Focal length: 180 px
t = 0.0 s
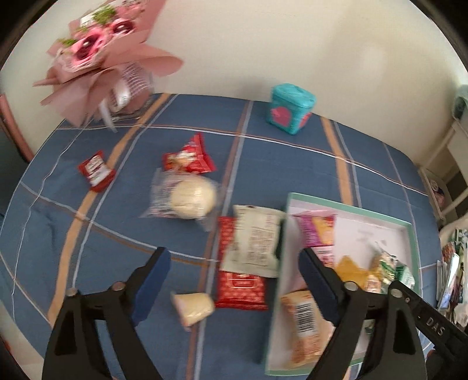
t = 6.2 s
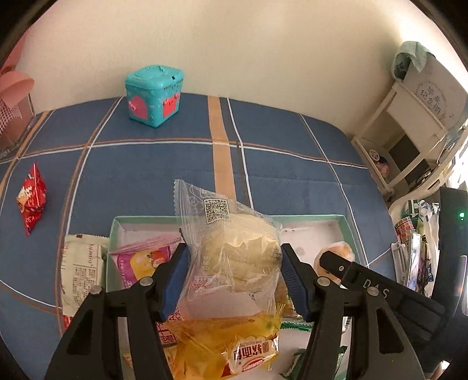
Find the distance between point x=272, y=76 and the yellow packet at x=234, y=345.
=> 0.449 metres
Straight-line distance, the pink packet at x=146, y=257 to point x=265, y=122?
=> 0.326 metres
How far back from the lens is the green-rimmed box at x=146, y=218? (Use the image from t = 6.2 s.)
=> 0.154 metres
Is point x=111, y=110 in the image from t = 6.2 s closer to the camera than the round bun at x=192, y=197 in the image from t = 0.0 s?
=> nope
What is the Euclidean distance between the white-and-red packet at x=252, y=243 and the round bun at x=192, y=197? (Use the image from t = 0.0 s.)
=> 0.085 metres
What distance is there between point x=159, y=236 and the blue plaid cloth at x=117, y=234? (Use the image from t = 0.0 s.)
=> 0.068 metres
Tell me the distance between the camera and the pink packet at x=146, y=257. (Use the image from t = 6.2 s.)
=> 0.122 metres
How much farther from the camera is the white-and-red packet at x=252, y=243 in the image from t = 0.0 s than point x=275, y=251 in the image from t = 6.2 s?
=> 0.083 metres
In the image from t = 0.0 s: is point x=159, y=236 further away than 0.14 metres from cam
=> yep
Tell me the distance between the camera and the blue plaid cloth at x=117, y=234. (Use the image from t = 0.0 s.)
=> 0.214 metres
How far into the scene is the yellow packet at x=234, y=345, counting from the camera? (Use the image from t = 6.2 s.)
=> 0.093 metres
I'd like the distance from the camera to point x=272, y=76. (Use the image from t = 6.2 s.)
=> 0.322 metres
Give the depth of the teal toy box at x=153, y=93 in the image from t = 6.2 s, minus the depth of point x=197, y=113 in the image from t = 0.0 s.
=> -0.156 metres
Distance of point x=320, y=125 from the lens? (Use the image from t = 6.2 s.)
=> 0.426 metres
